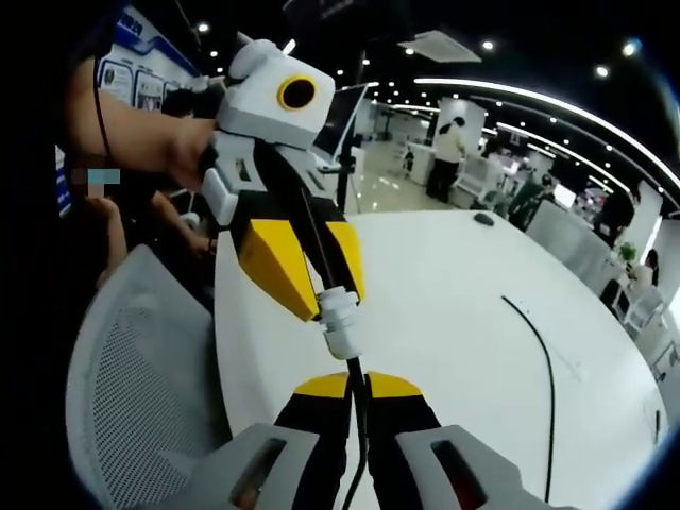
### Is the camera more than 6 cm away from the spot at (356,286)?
yes

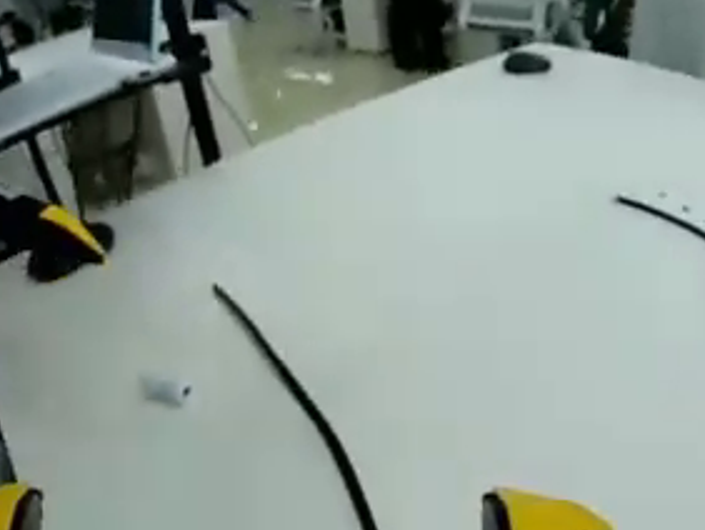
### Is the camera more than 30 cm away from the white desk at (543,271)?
yes

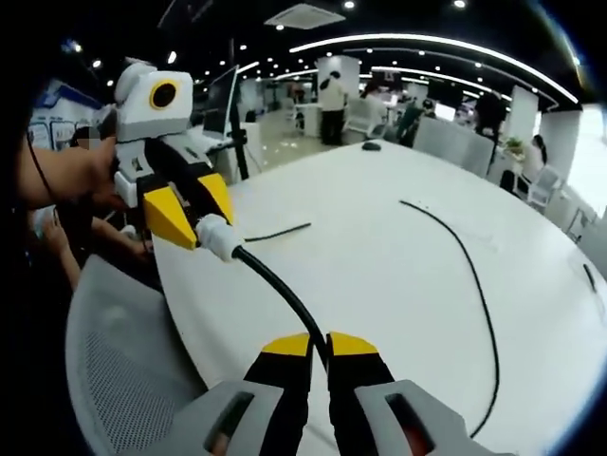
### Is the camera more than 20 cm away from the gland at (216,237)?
no

